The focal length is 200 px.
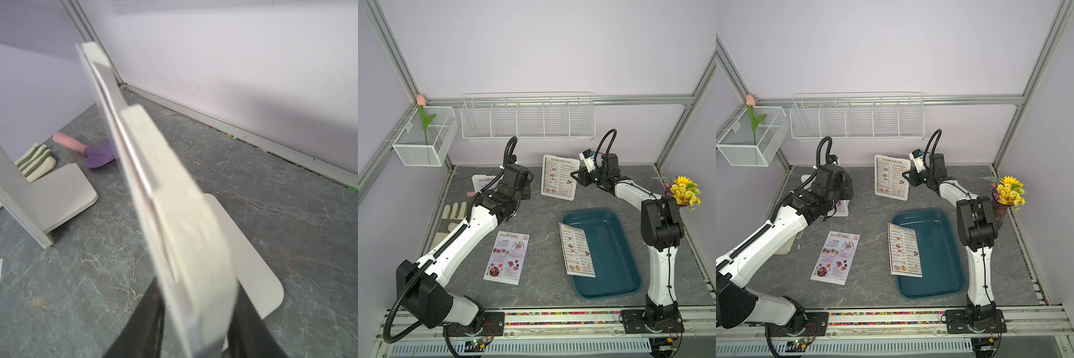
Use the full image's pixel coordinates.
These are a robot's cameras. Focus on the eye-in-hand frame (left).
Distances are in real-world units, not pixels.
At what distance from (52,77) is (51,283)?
51.7 cm

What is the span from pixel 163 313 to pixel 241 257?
154 millimetres

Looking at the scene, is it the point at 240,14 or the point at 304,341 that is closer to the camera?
the point at 304,341

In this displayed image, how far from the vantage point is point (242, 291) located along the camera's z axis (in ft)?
0.267

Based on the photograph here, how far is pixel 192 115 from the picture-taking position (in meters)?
0.415

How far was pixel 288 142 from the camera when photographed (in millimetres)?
277

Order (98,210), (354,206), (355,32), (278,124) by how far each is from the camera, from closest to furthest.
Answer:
(355,32) < (354,206) < (278,124) < (98,210)

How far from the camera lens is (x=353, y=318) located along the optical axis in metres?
0.166

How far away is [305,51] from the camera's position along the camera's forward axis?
19.4 centimetres

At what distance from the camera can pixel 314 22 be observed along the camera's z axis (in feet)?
0.571

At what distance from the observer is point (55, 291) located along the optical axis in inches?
11.47

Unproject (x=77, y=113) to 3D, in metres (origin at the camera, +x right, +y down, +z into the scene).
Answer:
(-0.314, -0.192, 0.647)

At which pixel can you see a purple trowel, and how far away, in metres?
(97, 151), 0.452 metres

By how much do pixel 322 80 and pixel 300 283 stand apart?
0.196 meters

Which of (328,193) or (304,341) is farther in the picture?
(328,193)

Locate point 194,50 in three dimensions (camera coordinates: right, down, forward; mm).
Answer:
(25, -192, 315)

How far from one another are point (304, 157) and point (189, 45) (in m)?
0.239

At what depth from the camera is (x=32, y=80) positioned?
558 mm
